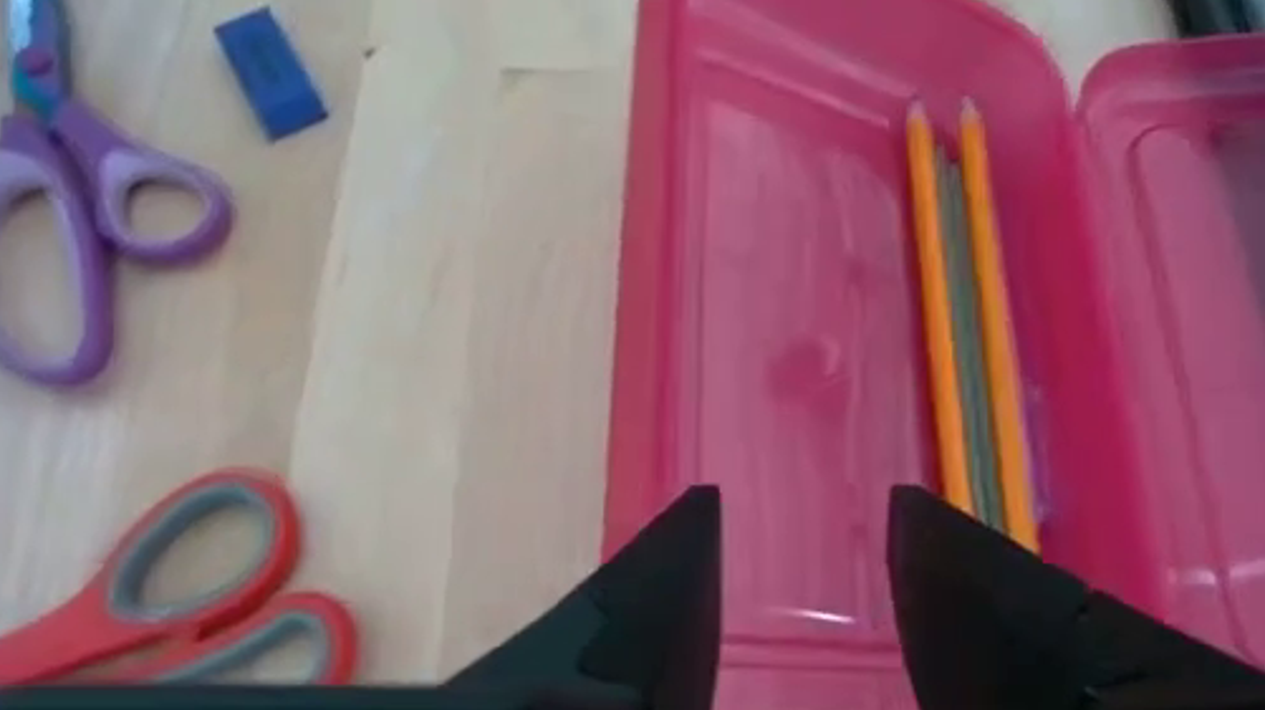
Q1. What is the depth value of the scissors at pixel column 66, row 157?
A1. 25.2 centimetres

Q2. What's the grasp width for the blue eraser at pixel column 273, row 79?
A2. 2.0 centimetres

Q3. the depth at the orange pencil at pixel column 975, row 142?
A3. 26.2 centimetres

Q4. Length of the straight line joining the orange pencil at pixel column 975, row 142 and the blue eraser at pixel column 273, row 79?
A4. 23.2 centimetres

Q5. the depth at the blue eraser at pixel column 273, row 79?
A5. 27.0 centimetres

